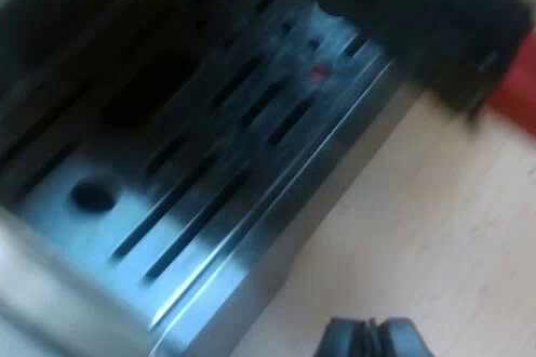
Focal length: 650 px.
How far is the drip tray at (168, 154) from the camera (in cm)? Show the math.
Physical size ≈ 13.3 cm
Edge pixels: (73, 42), (312, 227)
Size in the image = sqrt((312 - 73)^2 + (227 - 42)^2) = 302 px
Depth = focal length * physical size / size in the image = 650 * 13.3 / 302 = 28.6 cm
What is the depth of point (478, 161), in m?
0.361
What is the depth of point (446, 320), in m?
0.324
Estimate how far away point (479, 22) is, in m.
0.153
